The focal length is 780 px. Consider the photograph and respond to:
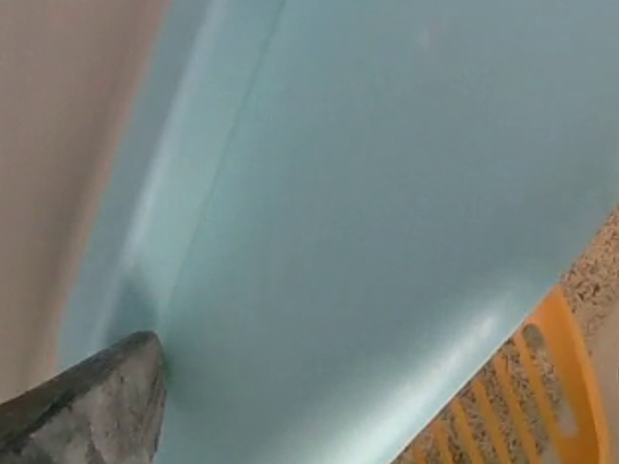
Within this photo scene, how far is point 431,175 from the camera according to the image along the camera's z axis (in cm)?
12.1

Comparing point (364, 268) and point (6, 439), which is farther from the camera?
point (364, 268)

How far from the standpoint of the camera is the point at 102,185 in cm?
23.9

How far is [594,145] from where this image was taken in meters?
0.115

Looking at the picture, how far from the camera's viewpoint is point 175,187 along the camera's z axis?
13.5cm

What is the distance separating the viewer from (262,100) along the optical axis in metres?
0.132

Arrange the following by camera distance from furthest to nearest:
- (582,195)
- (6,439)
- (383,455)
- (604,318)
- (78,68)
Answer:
1. (604,318)
2. (78,68)
3. (383,455)
4. (582,195)
5. (6,439)

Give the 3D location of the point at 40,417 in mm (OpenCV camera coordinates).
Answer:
(-35, 24, 105)

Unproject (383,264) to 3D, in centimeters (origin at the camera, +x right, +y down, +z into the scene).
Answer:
(1.2, 0.5, 12.6)

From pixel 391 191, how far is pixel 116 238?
51 mm

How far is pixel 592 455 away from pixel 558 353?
0.035 metres

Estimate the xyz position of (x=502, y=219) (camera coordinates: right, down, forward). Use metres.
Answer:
(0.031, -0.002, 0.119)

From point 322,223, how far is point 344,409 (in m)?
0.032

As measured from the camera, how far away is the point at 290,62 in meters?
0.129

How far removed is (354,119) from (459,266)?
2.9 cm

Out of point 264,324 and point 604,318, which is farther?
point 604,318

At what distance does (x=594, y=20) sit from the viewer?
0.110 meters

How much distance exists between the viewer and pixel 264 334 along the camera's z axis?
13.5 cm

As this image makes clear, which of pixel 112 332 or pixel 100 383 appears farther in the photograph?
pixel 112 332

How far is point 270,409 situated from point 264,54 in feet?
0.199

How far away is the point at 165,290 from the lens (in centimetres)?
14.3

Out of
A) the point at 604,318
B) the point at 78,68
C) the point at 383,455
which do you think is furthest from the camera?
the point at 604,318
